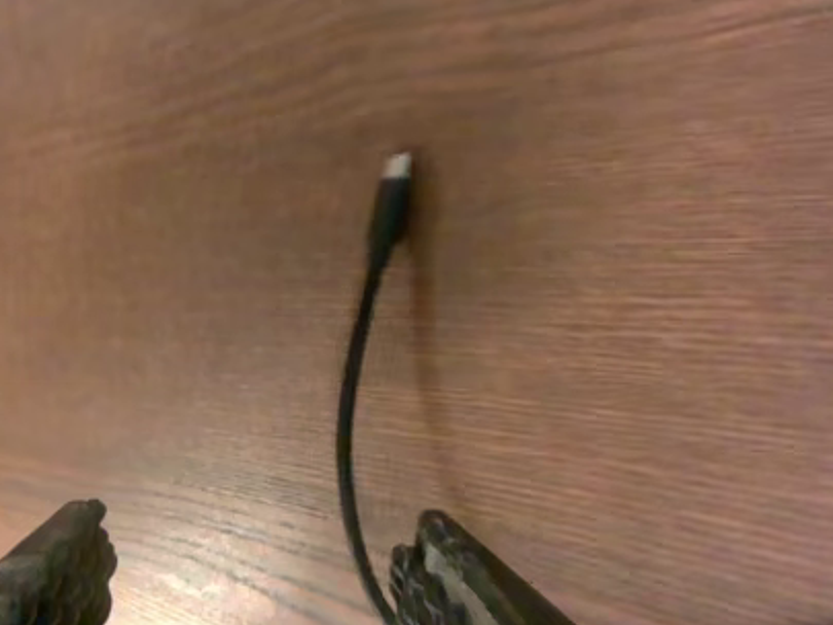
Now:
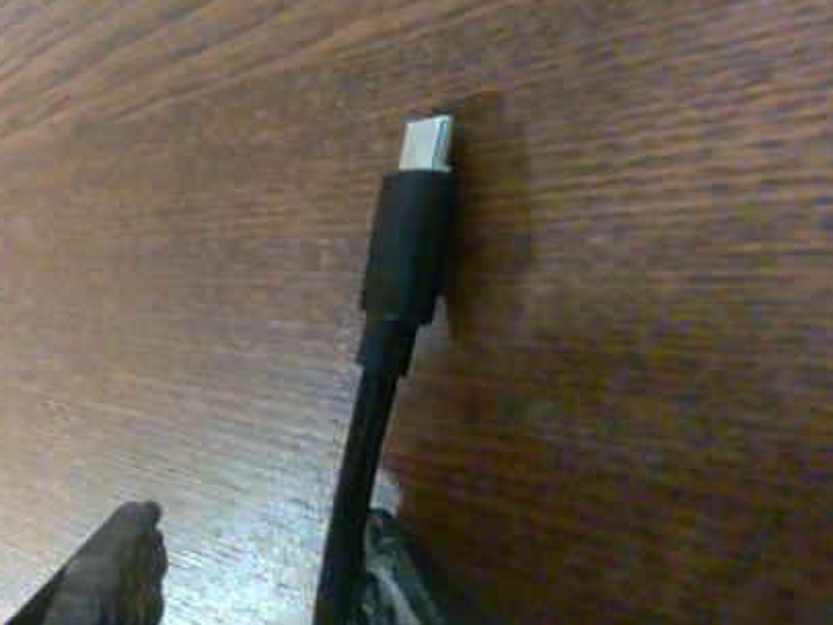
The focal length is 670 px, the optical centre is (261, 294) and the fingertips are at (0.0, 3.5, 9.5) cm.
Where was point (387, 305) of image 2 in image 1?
[382, 241]
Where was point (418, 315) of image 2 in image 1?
[397, 247]
